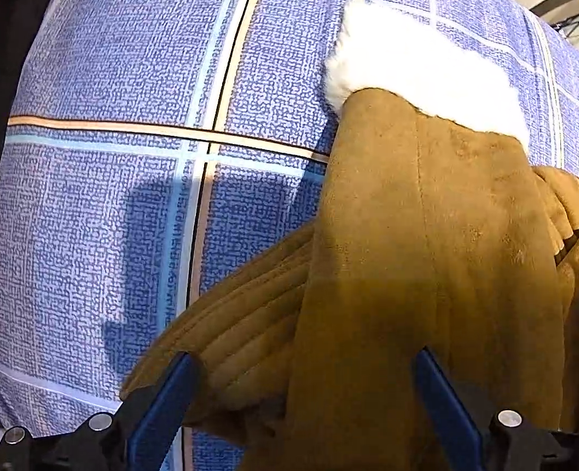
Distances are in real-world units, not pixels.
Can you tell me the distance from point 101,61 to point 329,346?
0.227 m

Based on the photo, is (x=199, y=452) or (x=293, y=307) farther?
(x=199, y=452)

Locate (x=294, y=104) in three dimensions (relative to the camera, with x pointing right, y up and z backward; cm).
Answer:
(0.3, 8.4, -20.6)

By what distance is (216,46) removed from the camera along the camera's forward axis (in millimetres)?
197

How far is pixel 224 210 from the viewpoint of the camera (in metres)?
0.193

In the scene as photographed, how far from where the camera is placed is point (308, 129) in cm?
20.6

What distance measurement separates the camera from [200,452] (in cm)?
17.4

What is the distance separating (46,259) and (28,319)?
0.138 feet

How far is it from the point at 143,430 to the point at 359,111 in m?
0.173

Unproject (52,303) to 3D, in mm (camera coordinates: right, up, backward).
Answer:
(-147, -38, -167)

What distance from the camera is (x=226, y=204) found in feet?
0.636

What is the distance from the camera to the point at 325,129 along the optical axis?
208 mm

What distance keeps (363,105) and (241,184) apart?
84 mm

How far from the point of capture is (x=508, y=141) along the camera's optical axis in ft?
0.597

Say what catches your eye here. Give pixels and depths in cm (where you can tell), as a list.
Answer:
- blue checked bed sheet [133,111]: 18.6 cm
- tan suede coat [418,276]
- white fleece cuff [418,63]: 20.0 cm

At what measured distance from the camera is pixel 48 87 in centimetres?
17.4
